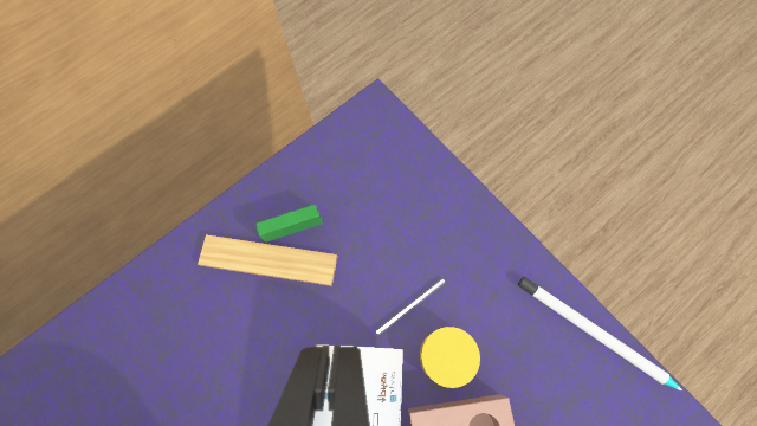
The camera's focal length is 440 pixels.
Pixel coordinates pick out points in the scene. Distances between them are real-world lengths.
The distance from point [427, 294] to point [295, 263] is 114 millimeters.
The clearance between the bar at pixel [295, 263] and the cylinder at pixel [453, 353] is 88 millimeters.
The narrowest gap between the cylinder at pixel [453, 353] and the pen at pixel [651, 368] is 61 millimeters.
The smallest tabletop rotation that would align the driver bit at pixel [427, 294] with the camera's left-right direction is 37 deg.
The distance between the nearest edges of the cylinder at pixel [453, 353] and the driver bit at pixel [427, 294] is 24 millimeters.
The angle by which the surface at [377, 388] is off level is 29 deg.
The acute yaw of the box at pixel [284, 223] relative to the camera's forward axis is 75 deg.
